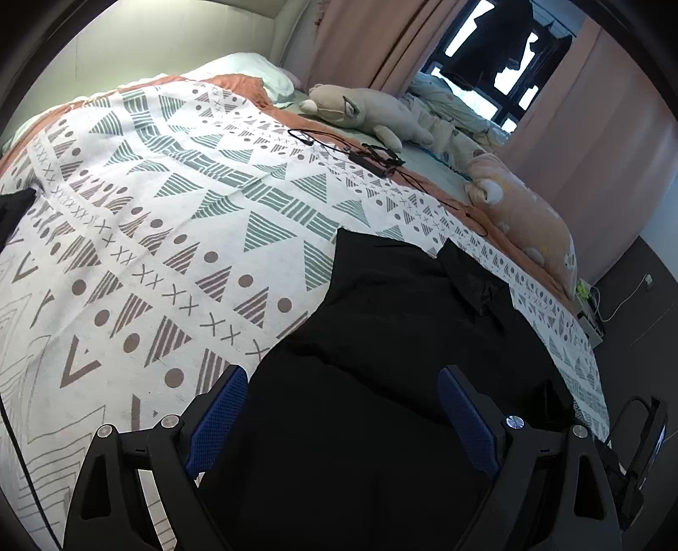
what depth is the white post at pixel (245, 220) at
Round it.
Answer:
Not in this picture.
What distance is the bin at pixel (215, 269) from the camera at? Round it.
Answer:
Not in view.
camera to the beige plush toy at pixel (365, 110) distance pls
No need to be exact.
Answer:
~773 millimetres.
